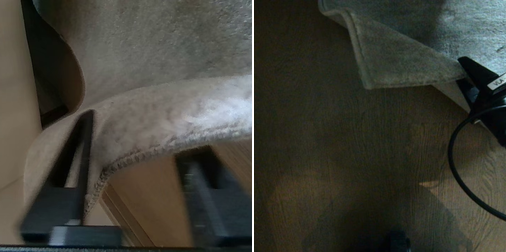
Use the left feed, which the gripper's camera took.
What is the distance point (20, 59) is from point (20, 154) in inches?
12.72

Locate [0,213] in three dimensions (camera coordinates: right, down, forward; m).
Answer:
(-0.401, 0.278, 0.690)

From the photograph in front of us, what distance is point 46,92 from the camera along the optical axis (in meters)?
0.84

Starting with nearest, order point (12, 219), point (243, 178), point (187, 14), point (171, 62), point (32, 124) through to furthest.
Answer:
point (187, 14) → point (171, 62) → point (243, 178) → point (32, 124) → point (12, 219)

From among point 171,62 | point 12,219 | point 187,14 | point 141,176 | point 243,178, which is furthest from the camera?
point 12,219

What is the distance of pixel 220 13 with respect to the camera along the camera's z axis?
7.91 inches

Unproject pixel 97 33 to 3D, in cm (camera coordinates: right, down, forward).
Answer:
(-4.5, -13.9, 34.0)

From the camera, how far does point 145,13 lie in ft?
0.84

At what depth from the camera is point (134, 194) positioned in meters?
0.68

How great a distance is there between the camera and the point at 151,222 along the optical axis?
67.5cm

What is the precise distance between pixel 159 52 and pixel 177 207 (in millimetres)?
373

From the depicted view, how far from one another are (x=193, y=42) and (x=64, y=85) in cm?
50.9

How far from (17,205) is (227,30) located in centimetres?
75.8

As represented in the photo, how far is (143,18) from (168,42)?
4.3cm

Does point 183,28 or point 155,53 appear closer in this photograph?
point 183,28

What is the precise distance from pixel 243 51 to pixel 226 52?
0.047 ft

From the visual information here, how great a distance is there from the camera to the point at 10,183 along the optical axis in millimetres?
698

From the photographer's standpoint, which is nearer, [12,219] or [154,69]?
[154,69]

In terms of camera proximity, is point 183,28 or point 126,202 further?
point 126,202

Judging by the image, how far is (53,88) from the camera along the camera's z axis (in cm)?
80.9

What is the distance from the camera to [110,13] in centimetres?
30.4

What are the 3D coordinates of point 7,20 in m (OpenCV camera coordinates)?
(-0.139, -0.124, 0.256)

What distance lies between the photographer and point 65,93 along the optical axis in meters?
0.71
